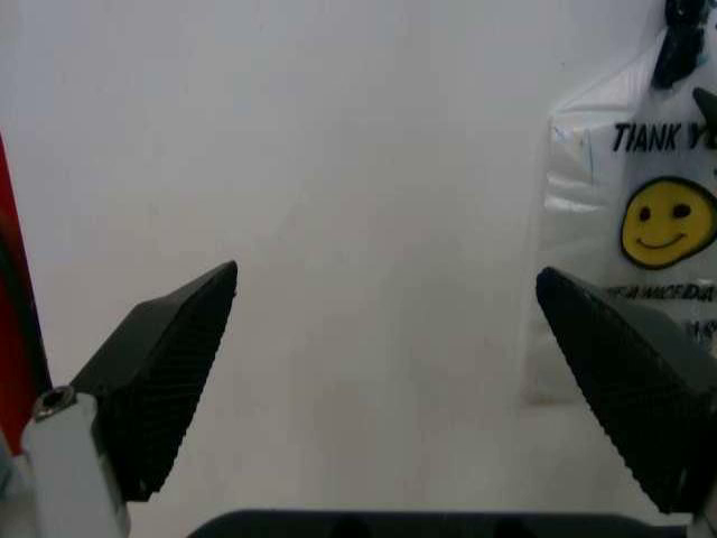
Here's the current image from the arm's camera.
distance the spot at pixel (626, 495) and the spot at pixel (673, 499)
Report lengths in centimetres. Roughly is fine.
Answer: Approximately 61 centimetres
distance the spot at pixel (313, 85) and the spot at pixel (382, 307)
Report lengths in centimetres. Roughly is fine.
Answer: Approximately 22 centimetres
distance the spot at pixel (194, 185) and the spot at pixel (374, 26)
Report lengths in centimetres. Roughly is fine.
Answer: Approximately 26 centimetres
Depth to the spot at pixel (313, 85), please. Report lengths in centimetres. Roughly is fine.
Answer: Approximately 42 centimetres
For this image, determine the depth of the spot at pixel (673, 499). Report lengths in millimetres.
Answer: Approximately 76 millimetres
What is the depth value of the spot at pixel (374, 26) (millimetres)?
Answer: Approximately 413 millimetres
